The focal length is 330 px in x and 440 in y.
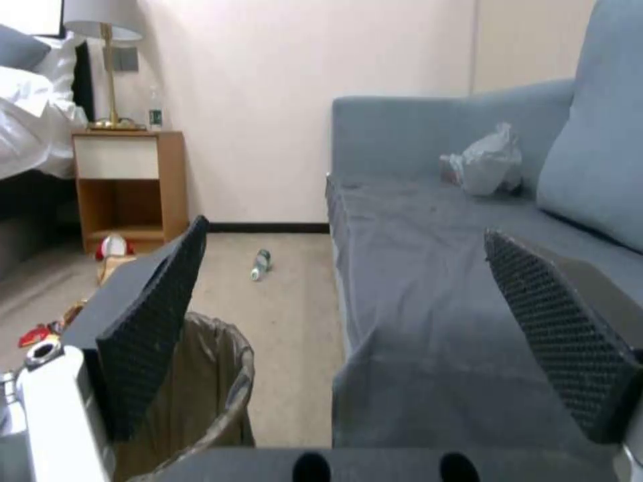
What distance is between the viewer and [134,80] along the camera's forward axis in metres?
1.589

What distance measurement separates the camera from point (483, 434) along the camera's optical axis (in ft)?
1.239

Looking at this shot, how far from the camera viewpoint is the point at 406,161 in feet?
5.081

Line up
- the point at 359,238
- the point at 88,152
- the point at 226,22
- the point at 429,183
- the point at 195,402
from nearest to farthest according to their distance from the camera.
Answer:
1. the point at 195,402
2. the point at 359,238
3. the point at 429,183
4. the point at 88,152
5. the point at 226,22

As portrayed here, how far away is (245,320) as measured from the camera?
1009mm

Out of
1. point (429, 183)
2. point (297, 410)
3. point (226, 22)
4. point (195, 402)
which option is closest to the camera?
point (195, 402)

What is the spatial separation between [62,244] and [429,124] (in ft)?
5.871

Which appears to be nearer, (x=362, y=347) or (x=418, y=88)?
(x=362, y=347)

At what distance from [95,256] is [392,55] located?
1.547 meters

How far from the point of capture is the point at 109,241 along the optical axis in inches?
53.84

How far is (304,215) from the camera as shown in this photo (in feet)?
5.838

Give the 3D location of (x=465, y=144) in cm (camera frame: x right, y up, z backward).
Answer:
(61.1, 30.9, -138.7)

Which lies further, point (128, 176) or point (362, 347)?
point (128, 176)

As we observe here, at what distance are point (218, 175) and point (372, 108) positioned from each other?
0.828m

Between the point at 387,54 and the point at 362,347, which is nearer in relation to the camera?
the point at 362,347

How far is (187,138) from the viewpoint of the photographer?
165.8 centimetres

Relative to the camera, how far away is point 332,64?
5.271ft

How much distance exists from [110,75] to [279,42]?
30.76 inches

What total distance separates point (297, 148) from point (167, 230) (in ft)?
2.275

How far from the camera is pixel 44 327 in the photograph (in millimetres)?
944

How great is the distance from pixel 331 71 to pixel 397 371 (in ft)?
4.765

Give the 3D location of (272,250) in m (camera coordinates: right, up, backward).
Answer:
(-0.232, -0.033, -1.543)

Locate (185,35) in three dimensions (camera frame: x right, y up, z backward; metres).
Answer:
(-0.656, 0.745, -1.558)
